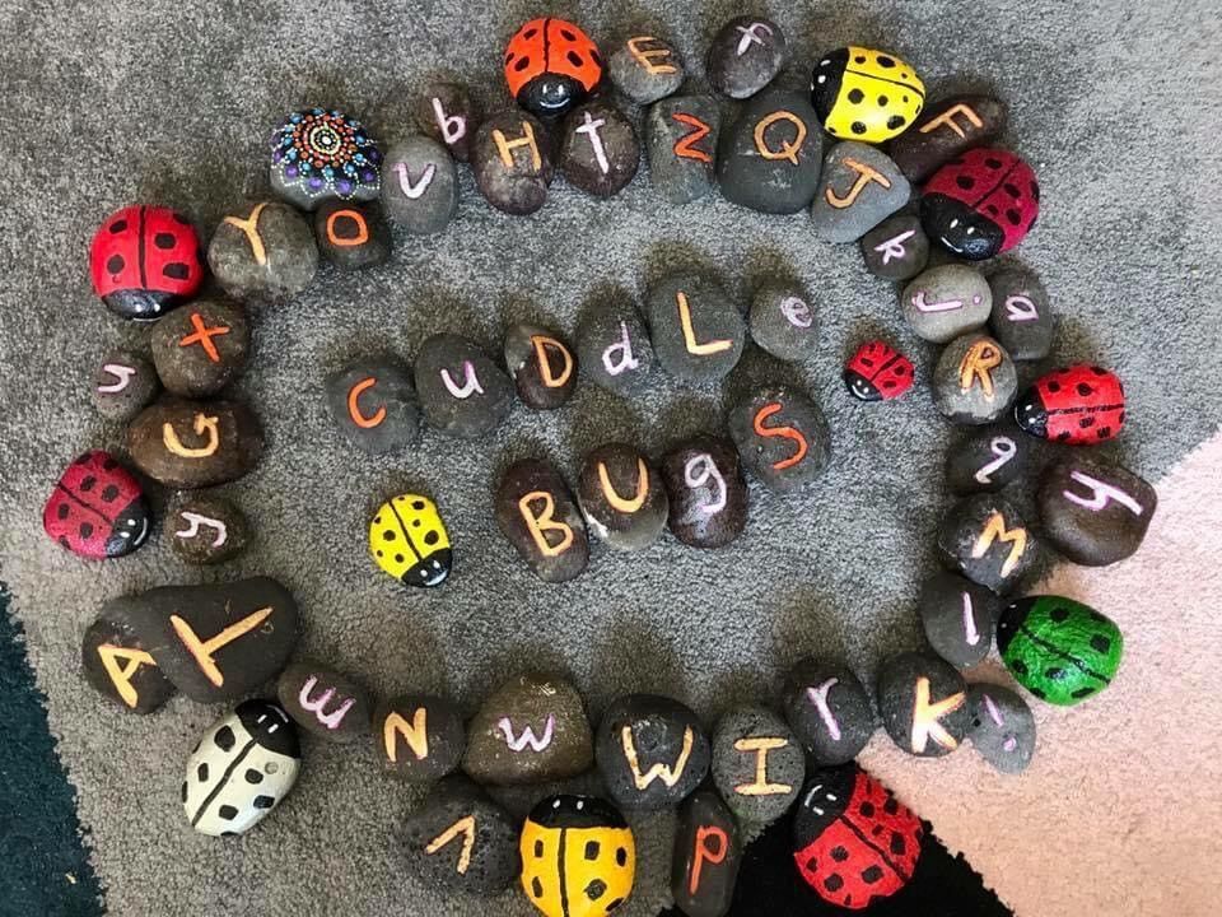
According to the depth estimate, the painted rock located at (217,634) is 25.7 inches from the camera.
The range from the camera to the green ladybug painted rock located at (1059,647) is 26.0 inches.
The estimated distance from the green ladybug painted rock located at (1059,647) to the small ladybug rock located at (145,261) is 17.3 inches.
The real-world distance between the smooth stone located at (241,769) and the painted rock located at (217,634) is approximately 2.3 inches.
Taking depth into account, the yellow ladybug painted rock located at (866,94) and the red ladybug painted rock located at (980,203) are 2.8 inches apart.
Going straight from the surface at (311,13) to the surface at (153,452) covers 8.9 inches.
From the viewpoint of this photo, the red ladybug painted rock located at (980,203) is 27.0 inches away.
